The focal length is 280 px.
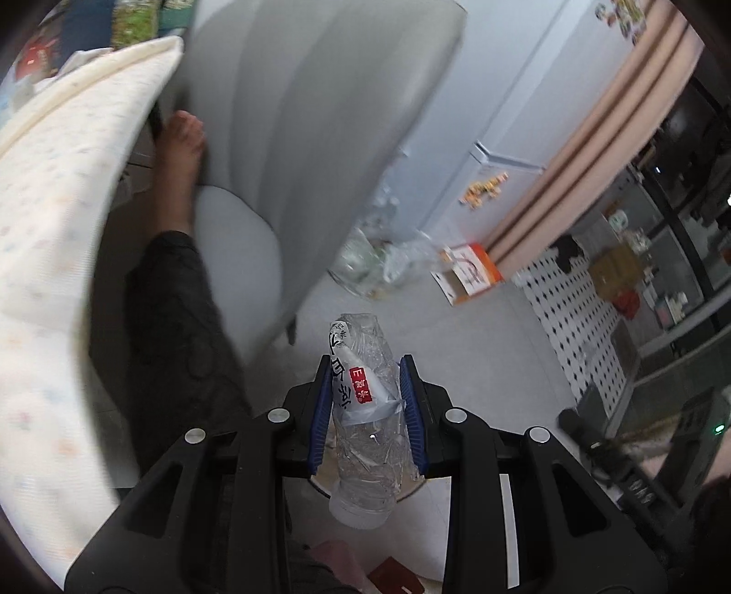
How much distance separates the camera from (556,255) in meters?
1.68

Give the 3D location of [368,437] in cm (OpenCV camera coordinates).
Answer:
(0.1, 6.0, 10.6)

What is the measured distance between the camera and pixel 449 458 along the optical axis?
6.3 cm

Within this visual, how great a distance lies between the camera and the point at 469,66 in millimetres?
554

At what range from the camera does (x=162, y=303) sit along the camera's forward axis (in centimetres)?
26.5

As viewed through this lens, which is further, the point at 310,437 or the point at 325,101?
the point at 325,101

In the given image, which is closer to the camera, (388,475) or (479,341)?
(388,475)

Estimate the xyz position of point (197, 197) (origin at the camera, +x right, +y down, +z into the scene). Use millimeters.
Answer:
(-322, -184, 448)

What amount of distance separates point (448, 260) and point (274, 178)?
806 mm

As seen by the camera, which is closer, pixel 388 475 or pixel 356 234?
pixel 388 475

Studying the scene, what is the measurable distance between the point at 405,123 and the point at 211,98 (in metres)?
0.38

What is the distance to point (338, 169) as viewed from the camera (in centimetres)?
27.8

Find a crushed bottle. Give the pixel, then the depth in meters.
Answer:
[366, 425], 0.106 meters

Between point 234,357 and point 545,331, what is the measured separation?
1.42 meters

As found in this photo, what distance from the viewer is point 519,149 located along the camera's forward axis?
0.67 meters

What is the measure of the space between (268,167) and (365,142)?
25.3 cm

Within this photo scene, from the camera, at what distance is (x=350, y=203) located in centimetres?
27.4

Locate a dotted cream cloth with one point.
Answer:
(41, 238)

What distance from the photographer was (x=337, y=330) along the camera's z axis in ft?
0.41
